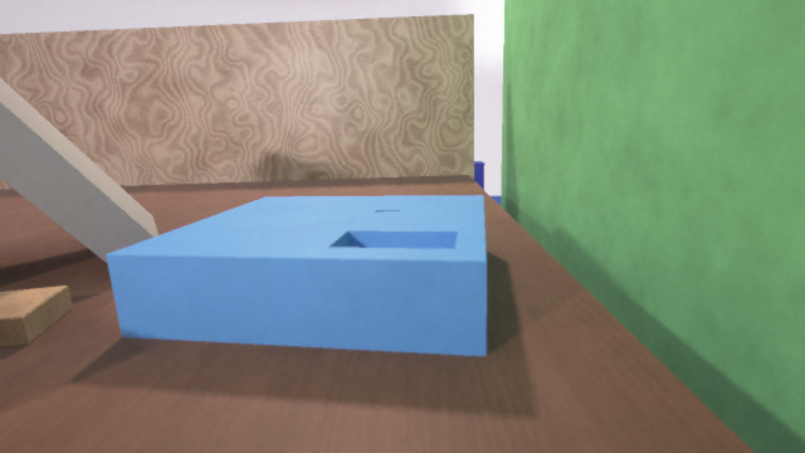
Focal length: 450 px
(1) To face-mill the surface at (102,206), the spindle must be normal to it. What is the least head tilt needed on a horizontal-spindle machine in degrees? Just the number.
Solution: 0
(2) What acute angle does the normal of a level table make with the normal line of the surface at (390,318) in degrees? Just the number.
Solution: 90
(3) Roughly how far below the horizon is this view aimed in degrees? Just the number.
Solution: 13
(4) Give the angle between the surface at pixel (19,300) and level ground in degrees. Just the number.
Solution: 0
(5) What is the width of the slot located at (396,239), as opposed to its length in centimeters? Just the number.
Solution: 4
